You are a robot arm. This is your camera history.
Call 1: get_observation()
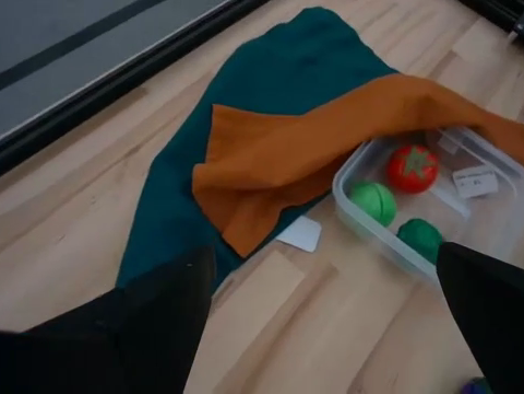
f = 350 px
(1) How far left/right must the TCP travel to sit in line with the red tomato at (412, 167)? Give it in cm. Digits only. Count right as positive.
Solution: +11.2
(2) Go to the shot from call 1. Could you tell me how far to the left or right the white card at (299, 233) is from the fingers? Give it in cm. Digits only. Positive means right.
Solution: -0.7
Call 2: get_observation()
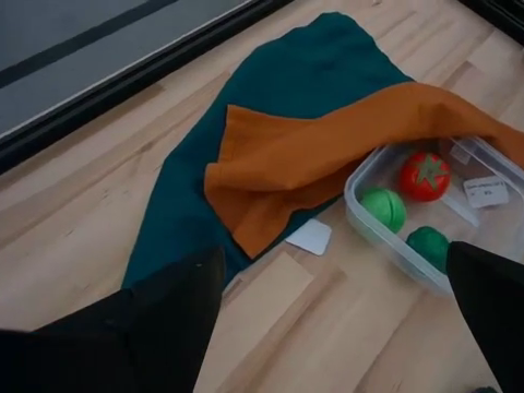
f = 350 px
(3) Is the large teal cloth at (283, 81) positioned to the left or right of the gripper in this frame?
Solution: left
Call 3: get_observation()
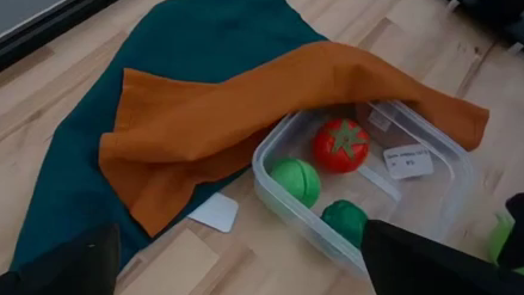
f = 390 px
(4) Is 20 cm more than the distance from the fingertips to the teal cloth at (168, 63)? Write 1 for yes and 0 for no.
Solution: 0
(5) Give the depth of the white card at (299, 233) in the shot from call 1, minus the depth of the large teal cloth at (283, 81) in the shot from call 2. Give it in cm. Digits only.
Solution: -7.8
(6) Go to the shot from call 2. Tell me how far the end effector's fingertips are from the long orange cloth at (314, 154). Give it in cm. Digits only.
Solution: 26.3
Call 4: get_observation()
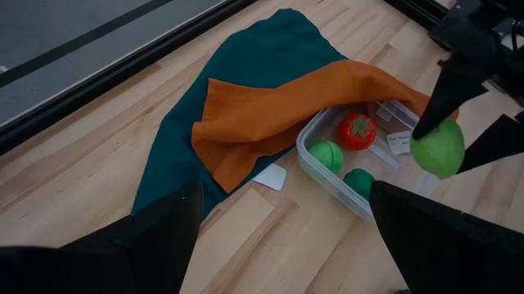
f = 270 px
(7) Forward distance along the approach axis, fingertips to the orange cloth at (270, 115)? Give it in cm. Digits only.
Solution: 26.4
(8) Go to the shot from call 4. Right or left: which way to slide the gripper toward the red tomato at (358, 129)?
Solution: right
